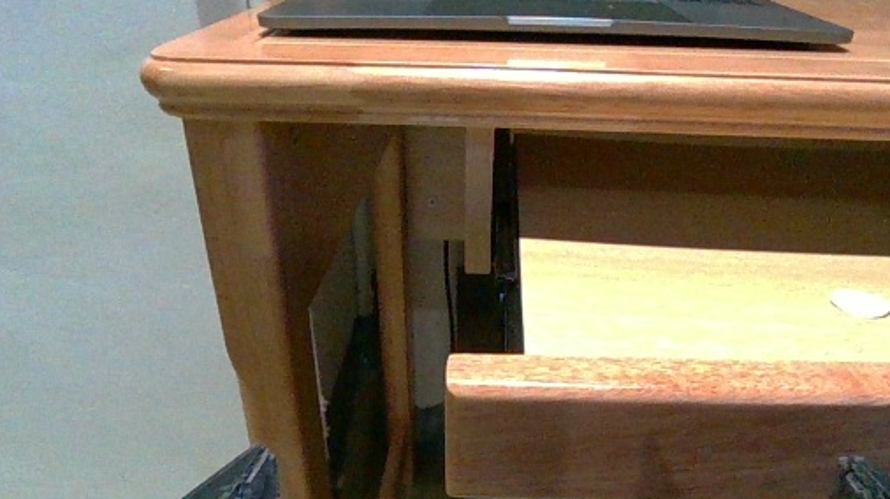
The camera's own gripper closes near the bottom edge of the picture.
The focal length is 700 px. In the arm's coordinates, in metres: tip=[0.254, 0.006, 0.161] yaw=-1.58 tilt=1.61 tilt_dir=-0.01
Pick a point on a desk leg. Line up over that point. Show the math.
Desk leg: at (278, 188)
Going straight down, the gripper lands: below the picture
Offset right in the picture ≈ -0.112 m
Offset up in the picture ≈ 0.259 m
Picture right, in the arm's axes = (cos(yaw), sin(yaw)) = (cos(-1.58), sin(-1.58)) = (-0.009, -1.000)
Picture up, in the arm's axes = (-sin(yaw), cos(yaw)) = (1.000, -0.009)
Move = offset right · picture right + offset up · picture up = -0.112 · (-0.009, -1.000) + 0.259 · (1.000, -0.009) = (0.260, 0.110) m
New position = tip + move = (0.254, 0.006) + (0.260, 0.110) = (0.514, 0.116) m
Length of the move = √(0.260² + 0.110²) = 0.282 m
Lined up to begin with (within 0.02 m)? 0.282 ≥ 0.02, so no
